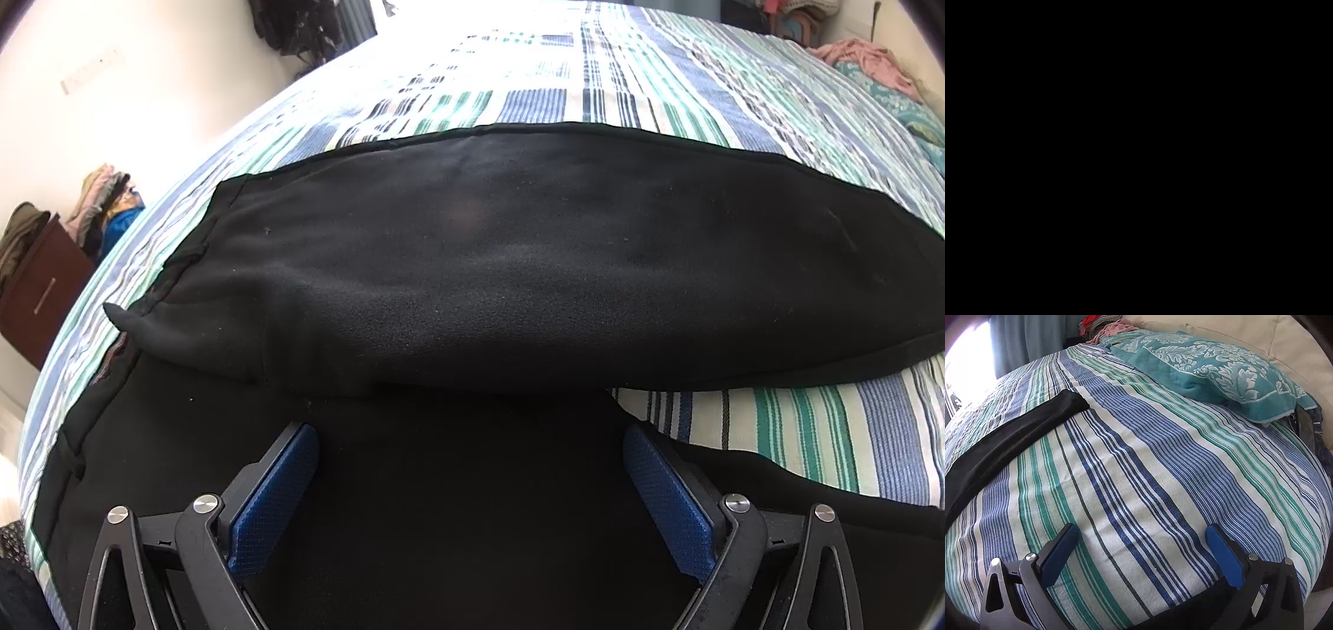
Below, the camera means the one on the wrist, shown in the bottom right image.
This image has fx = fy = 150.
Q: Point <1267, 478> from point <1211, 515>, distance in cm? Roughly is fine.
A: approx. 10 cm
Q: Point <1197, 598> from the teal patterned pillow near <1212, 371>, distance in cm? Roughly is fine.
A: approx. 27 cm
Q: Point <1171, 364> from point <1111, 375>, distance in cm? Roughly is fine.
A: approx. 14 cm
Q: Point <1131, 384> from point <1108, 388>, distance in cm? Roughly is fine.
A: approx. 4 cm
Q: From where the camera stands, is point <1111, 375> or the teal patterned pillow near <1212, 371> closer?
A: the teal patterned pillow near <1212, 371>
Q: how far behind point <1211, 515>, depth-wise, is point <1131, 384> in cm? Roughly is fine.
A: approx. 13 cm
